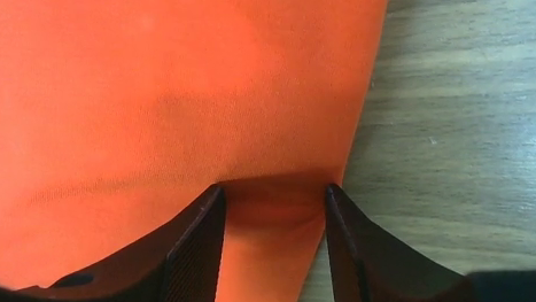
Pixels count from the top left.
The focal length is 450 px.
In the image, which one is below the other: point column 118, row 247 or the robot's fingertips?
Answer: point column 118, row 247
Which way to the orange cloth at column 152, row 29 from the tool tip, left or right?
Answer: left
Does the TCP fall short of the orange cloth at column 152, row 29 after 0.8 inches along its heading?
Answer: yes
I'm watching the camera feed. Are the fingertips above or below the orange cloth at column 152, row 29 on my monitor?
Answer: below
